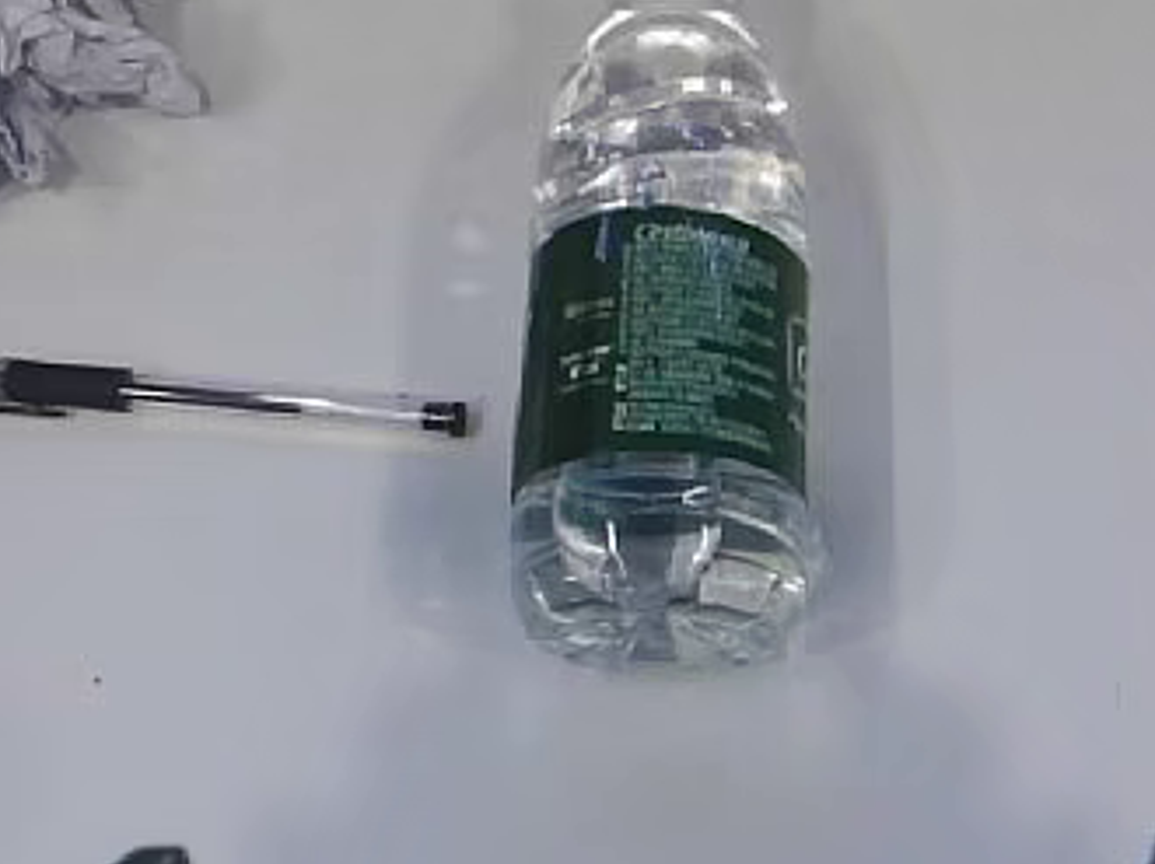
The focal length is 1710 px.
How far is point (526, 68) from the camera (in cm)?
43.1
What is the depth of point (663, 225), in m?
0.342
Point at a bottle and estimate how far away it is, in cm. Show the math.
Location: (659, 526)
Edges: (533, 274), (806, 274)
Apparent size = 806 - 533 = 273 px
Actual size ≈ 5.6 cm
Depth = focal length × actual size / apparent size = 1710 × 5.6 / 273 = 35.1 cm
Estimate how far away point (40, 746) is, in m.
0.388
